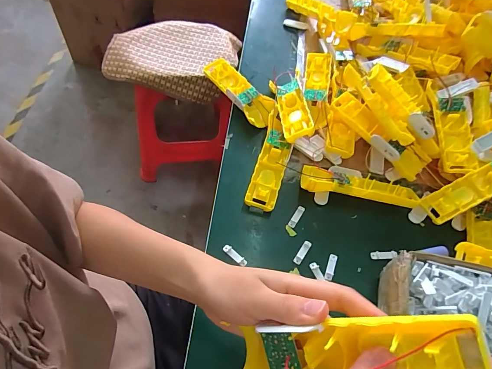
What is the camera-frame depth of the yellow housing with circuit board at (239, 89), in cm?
55.5
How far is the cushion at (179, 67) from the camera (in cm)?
106.8
